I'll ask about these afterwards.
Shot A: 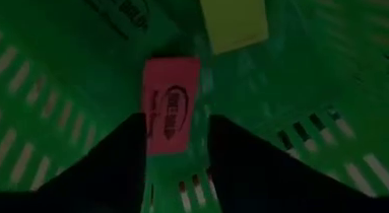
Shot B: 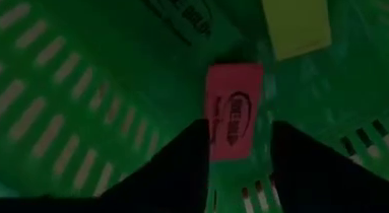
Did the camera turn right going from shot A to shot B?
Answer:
No
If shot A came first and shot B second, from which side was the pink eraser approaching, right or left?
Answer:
Left
